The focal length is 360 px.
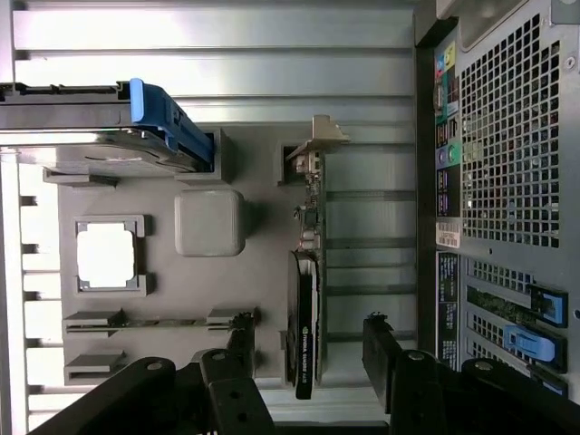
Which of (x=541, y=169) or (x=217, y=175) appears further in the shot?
(x=217, y=175)

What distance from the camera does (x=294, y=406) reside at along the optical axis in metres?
0.303

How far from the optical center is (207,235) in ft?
0.495

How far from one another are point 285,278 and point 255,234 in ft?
0.146

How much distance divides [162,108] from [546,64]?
6.88 inches

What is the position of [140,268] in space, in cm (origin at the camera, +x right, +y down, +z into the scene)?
(-12.0, 3.8, 28.6)

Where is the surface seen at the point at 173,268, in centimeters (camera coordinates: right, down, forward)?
(-9.4, 3.8, 29.1)

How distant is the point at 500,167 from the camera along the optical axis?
7.78 inches

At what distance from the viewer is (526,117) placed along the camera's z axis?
0.178 m

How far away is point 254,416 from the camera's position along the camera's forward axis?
0.247 ft

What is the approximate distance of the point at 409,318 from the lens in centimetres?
30.0

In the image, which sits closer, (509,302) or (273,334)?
(509,302)

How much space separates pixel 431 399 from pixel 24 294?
33.6 cm

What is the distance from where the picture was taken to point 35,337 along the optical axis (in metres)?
0.299

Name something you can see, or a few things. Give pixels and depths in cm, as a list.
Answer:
- memory stick (155, 319): 29.1 cm
- grey block (210, 222): 15.1 cm
- hard drive (101, 127): 14.0 cm
- gpu (308, 300): 21.8 cm
- square processor (107, 255): 27.4 cm

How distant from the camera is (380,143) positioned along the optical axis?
29.5cm

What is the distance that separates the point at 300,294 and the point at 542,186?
138mm

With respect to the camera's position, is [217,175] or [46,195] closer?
[217,175]
